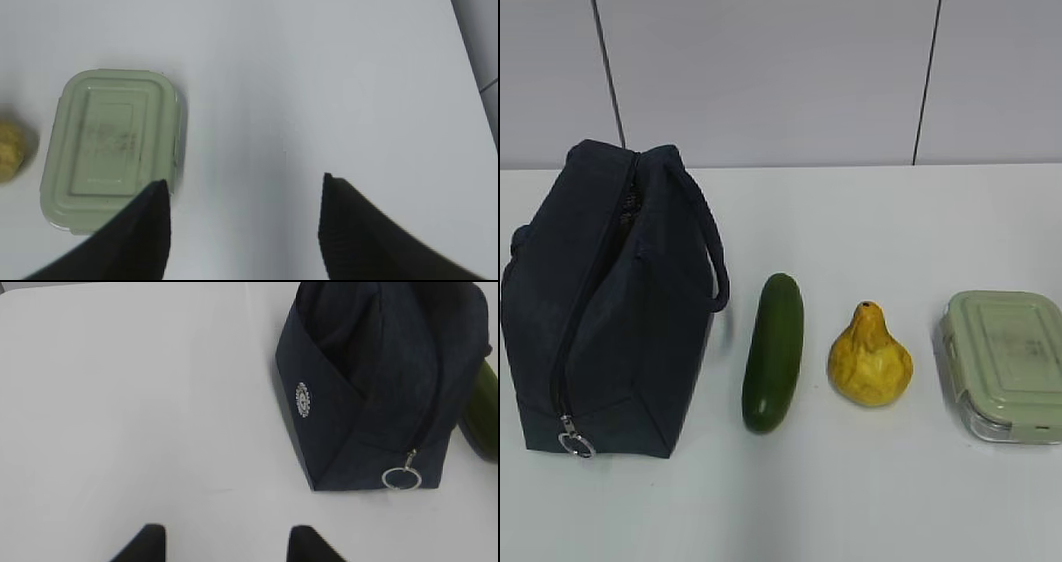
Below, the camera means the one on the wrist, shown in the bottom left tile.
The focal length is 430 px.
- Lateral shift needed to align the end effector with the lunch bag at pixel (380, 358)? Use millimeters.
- About 110mm to the right.
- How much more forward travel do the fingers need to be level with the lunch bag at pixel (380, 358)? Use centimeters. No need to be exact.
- 20cm.
